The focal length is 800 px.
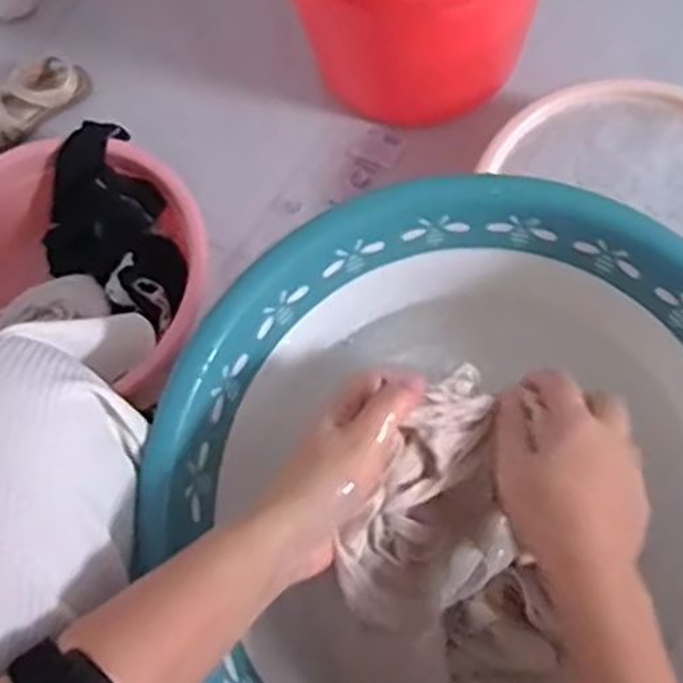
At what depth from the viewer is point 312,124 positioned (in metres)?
0.937

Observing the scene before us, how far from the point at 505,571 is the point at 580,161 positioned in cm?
45.1

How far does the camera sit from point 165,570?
1.305 feet

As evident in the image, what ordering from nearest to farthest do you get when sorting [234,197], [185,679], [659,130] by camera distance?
[185,679] < [659,130] < [234,197]

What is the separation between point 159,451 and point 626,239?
1.004ft

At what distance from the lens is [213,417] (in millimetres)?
494

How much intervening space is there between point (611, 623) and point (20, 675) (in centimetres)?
25.8

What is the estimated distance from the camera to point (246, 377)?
1.707 feet

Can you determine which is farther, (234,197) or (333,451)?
(234,197)

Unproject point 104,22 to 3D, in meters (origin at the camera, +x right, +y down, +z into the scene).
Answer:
(-0.293, -0.397, 0.966)

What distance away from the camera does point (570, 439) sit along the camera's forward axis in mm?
429

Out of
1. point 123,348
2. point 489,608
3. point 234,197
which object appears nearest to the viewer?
point 489,608

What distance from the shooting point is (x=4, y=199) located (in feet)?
2.843

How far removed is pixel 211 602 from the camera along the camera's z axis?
395 mm

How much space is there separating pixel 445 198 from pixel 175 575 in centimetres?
26.2

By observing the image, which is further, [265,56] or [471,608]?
[265,56]

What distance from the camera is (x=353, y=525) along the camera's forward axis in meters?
0.440

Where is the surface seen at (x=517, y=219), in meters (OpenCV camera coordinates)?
(0.114, -0.079, 0.504)

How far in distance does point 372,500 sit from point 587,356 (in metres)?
0.319

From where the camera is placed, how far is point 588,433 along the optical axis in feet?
1.422

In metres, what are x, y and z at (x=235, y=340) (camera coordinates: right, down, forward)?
(-0.063, -0.003, 0.493)

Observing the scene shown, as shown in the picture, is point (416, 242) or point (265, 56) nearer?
point (416, 242)

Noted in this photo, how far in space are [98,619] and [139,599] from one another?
0.061ft
